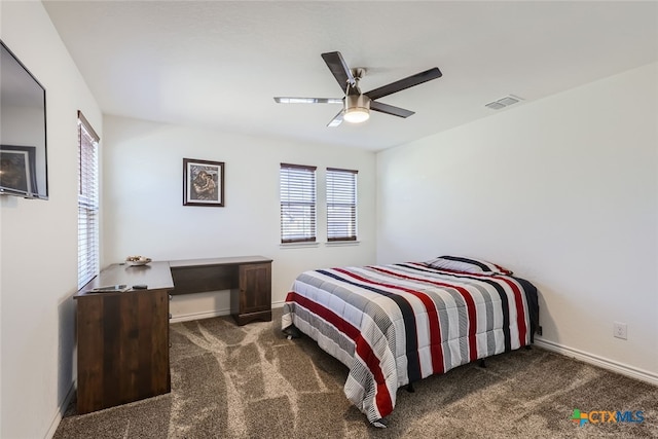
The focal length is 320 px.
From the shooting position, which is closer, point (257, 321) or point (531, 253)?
point (531, 253)

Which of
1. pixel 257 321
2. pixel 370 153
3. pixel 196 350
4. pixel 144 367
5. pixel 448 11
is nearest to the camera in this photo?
pixel 448 11

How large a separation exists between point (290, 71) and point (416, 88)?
1.14 m

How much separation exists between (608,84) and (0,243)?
4.13m

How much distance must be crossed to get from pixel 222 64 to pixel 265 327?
2.72 metres

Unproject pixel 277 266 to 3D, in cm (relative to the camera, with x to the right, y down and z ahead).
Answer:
(-75, 68, 460)

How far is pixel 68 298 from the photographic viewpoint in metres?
2.19

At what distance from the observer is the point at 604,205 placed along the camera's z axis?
271 cm

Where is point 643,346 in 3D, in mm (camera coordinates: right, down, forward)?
(2450, 994, 2490)

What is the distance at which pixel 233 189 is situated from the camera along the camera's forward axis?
4297mm

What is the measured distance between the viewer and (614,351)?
264 cm

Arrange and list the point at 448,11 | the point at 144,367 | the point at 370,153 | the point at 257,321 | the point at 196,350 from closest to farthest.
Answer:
the point at 448,11 → the point at 144,367 → the point at 196,350 → the point at 257,321 → the point at 370,153

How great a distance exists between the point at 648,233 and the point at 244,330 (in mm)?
3763

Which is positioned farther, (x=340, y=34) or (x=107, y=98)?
(x=107, y=98)

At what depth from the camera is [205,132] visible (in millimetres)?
4105

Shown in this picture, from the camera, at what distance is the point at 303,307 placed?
3139 mm

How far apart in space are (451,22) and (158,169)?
11.3ft

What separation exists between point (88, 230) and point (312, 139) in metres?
2.85

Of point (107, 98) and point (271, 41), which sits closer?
point (271, 41)

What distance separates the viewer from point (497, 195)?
3.56 m

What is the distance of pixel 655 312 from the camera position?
2432 millimetres

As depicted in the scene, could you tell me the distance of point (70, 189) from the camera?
2248 millimetres

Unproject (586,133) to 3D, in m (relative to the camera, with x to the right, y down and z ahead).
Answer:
(2.29, -0.77, 2.83)
